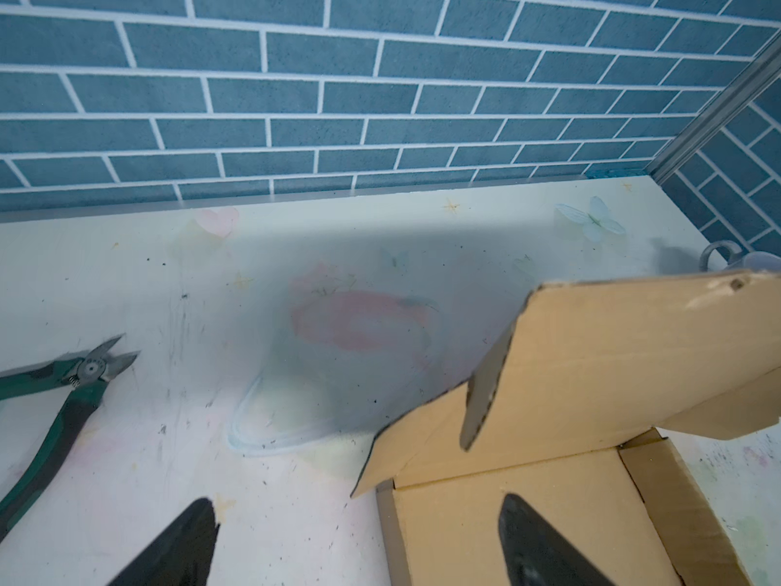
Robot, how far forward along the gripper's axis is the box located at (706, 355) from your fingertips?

3 in from the fingertips.

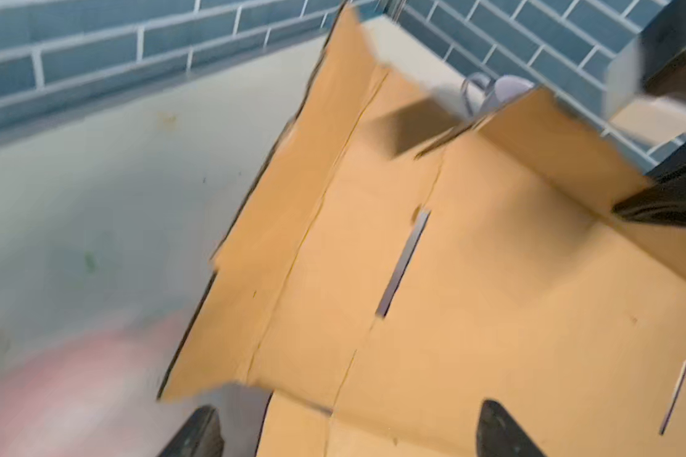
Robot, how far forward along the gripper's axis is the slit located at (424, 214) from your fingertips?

5 in from the fingertips.

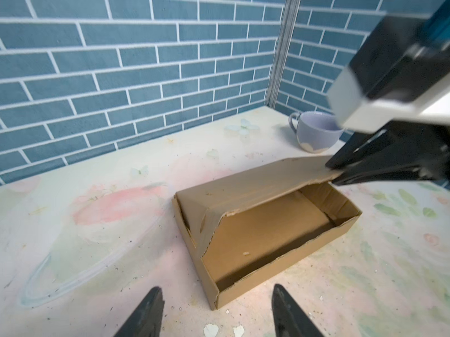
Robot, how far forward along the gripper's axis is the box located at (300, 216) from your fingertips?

10 in from the fingertips.

